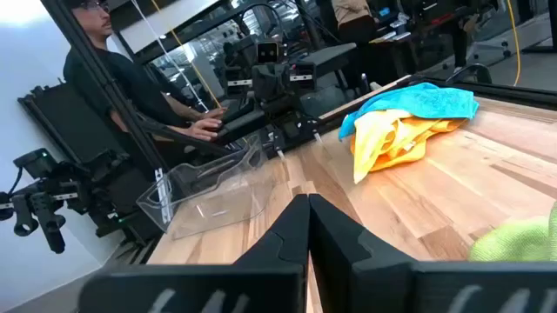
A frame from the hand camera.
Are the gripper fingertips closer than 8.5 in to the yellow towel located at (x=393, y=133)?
no

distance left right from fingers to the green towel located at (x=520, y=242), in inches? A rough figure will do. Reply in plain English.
Estimate: 7 in right.

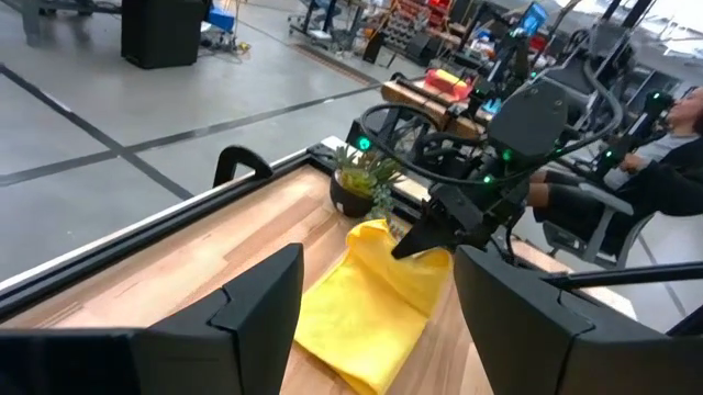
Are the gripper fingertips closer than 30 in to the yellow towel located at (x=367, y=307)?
yes

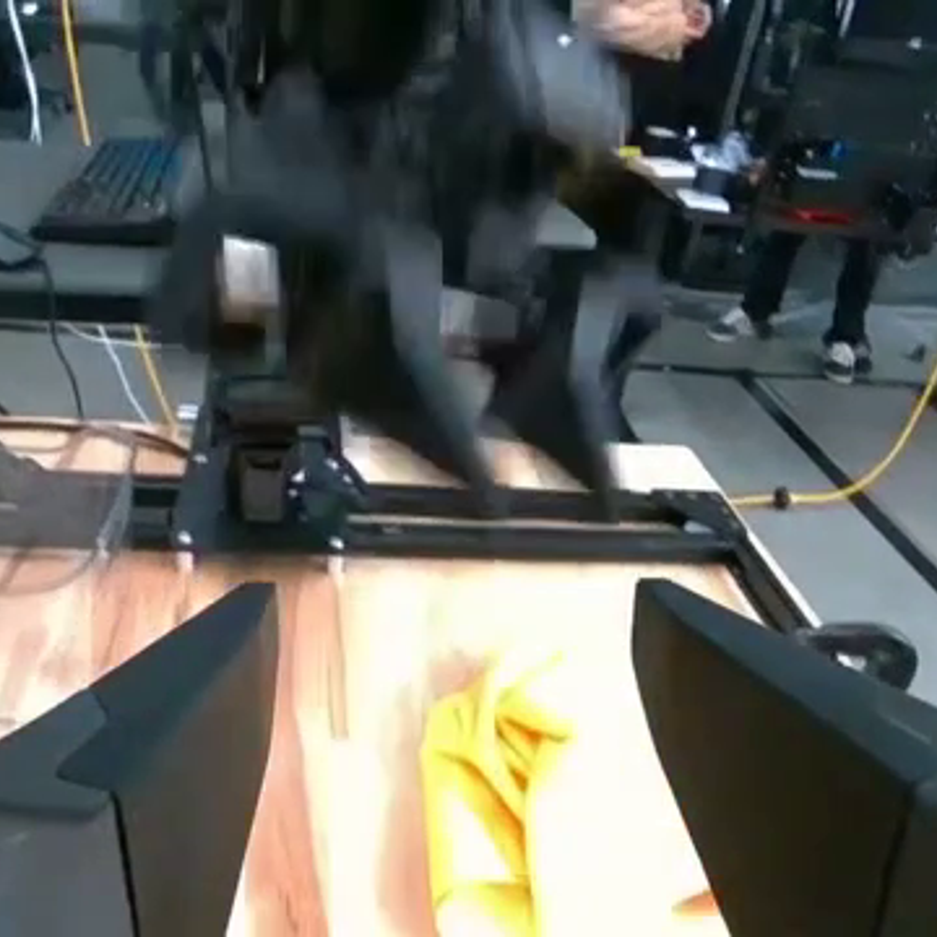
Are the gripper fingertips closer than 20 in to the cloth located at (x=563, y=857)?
yes

